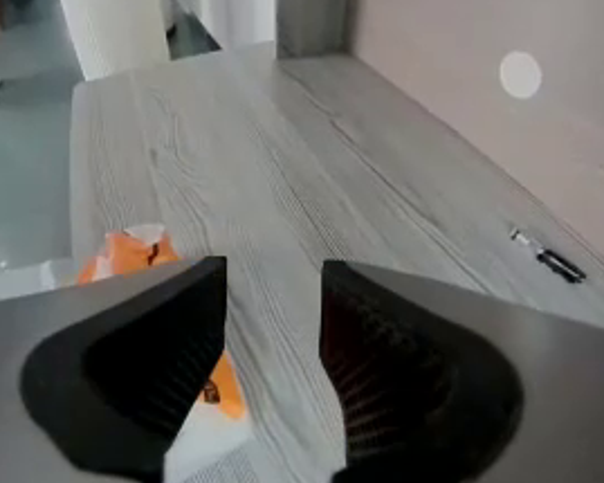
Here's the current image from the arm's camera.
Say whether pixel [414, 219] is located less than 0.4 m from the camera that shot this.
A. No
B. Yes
B
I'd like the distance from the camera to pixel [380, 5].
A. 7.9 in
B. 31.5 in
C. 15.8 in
C
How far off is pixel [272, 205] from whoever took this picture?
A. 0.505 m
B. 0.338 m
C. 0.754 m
B
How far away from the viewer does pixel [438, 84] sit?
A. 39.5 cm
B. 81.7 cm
A
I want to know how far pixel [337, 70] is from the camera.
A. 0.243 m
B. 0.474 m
B
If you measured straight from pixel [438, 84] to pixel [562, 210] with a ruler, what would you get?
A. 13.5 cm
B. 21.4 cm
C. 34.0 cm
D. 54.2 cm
B
